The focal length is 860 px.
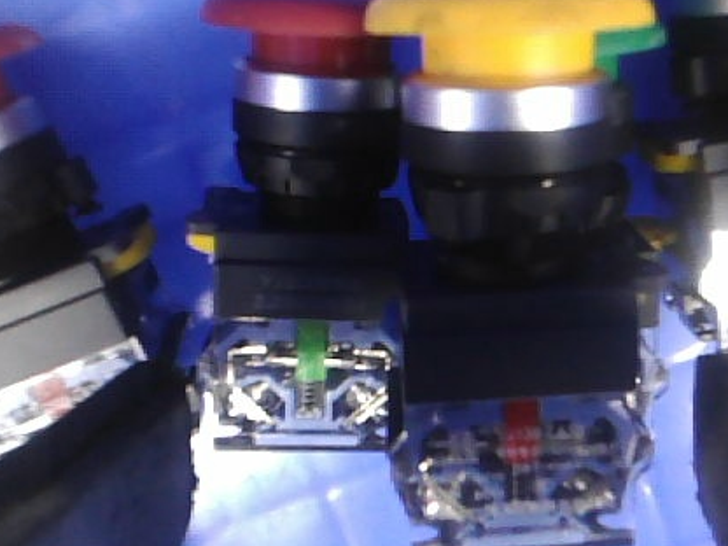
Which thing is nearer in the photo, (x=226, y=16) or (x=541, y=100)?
(x=541, y=100)

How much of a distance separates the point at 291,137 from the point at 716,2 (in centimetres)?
7.4

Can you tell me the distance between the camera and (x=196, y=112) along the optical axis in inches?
6.75

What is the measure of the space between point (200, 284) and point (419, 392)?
0.07m

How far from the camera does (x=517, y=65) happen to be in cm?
10.8

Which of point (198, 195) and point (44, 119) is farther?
point (198, 195)

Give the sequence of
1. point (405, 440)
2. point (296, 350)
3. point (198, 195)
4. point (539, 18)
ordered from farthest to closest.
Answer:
point (198, 195) > point (296, 350) > point (405, 440) > point (539, 18)

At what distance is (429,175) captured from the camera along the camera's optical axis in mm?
118

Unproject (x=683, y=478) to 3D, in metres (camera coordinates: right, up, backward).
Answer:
(0.069, -0.045, -0.185)

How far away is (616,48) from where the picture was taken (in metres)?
0.13

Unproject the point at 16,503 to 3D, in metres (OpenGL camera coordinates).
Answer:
(-0.029, -0.019, -0.077)

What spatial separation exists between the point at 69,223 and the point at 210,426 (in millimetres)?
44

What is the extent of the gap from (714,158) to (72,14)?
0.395 feet

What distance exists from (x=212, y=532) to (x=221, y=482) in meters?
0.01

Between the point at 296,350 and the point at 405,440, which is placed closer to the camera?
the point at 405,440

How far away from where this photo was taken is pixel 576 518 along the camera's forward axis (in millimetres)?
125

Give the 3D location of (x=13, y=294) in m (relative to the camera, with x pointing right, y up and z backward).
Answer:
(-0.058, -0.003, -0.150)

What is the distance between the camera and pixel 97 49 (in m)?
0.17

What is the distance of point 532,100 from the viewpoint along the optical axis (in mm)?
107

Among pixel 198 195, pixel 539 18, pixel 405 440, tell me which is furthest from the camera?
pixel 198 195

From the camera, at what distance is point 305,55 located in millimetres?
136

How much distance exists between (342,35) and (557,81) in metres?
0.04

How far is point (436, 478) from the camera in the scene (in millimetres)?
124
